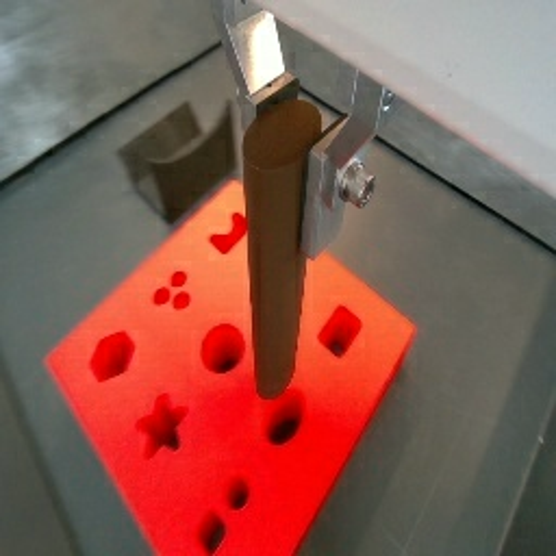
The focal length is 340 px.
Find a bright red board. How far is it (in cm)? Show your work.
Position in the image: (163, 392)
Edges: (113, 296), (334, 479)
Span in pixels = sqrt((334 - 113)^2 + (479 - 296)^2) = 287 px
Physical span ≈ 23.0 cm
Depth = focal length * physical span / span in pixels = 340 * 23.0 / 287 = 27.2 cm
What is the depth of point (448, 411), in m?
0.310
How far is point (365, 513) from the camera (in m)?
0.275
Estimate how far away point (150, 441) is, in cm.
26.4
